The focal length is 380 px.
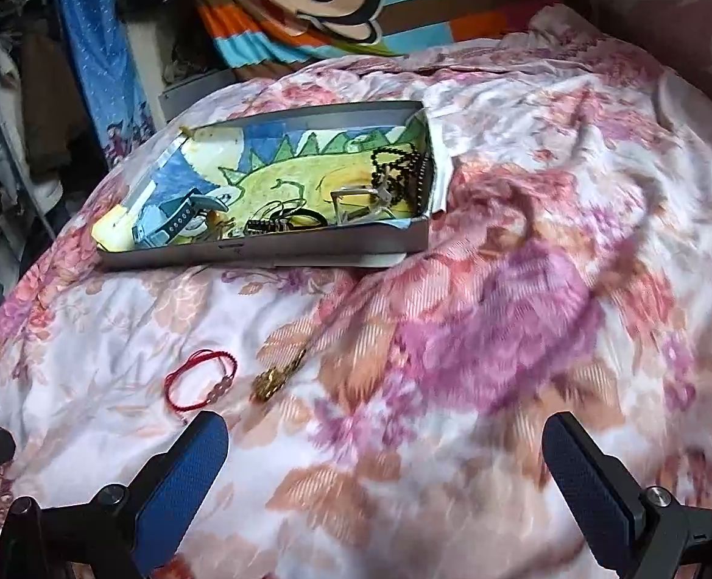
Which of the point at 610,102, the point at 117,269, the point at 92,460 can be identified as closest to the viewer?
the point at 92,460

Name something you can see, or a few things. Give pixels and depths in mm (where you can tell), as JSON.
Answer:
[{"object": "red cord bracelet", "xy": [200, 378]}, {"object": "dark bead chain", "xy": [398, 165]}, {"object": "shallow grey tray", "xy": [270, 253], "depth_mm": 308}]

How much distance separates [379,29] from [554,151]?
1300 millimetres

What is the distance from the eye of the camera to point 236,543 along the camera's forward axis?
5.54 inches

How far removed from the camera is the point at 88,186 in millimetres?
1078

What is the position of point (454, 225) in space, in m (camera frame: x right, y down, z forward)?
(0.080, -0.053, 0.297)

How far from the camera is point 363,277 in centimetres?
28.6

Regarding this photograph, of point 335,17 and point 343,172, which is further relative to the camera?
point 335,17

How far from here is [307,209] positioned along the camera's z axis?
33.2cm

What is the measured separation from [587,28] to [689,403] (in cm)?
150.5

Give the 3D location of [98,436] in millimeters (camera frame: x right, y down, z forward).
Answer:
(-163, 88, 179)

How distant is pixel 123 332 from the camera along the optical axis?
0.28 metres

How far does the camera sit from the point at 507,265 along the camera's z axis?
0.755 feet

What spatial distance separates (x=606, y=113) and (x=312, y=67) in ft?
3.11

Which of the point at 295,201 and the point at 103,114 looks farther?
the point at 103,114

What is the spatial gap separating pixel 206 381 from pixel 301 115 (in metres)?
0.36

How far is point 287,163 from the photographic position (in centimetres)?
41.8

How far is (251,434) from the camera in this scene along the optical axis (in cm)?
16.7
